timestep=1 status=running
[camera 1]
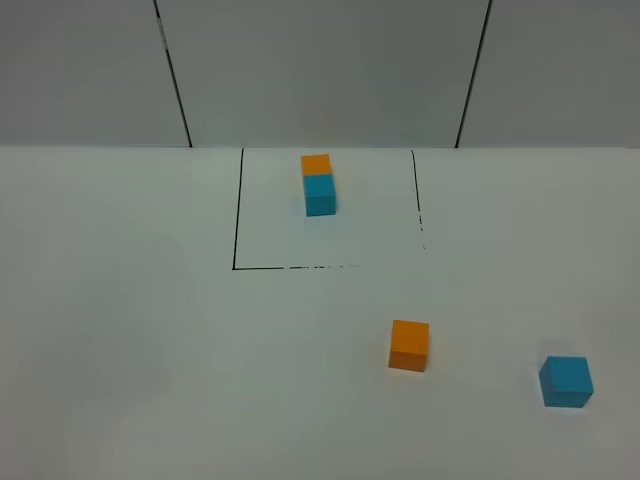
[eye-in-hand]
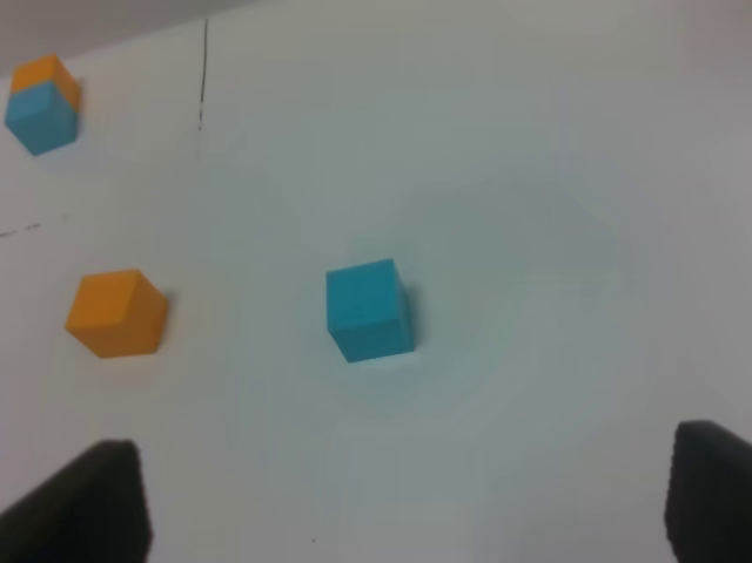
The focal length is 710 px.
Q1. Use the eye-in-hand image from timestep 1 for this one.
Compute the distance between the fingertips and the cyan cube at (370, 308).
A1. 9.7 inches from the fingertips.

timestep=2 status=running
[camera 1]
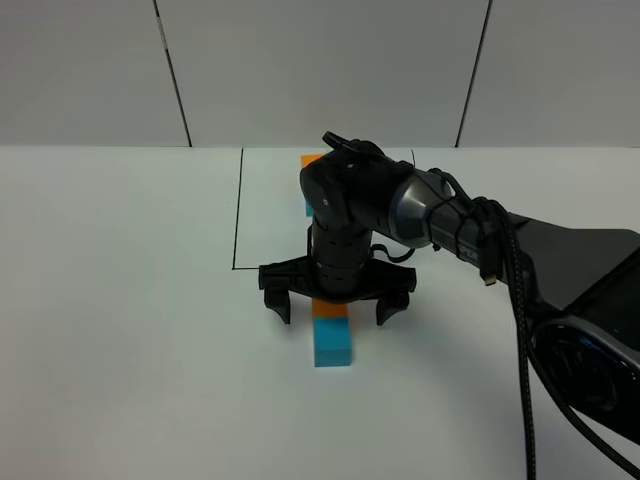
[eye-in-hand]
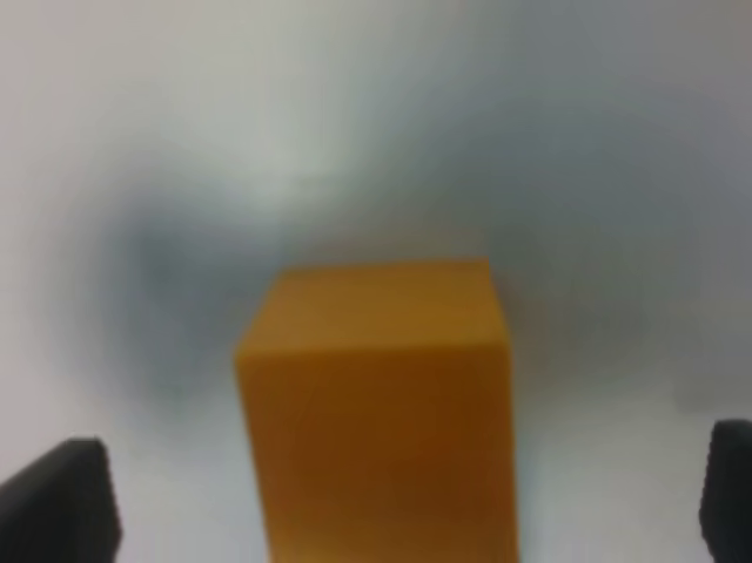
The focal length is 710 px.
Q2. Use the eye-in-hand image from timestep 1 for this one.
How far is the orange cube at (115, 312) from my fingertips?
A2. Around 13.2 inches to the orange cube at (115, 312).

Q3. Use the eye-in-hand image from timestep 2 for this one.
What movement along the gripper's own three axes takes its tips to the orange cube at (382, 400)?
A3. 0.1 inches left, 0.4 inches up and 0.1 inches forward to reach the orange cube at (382, 400).

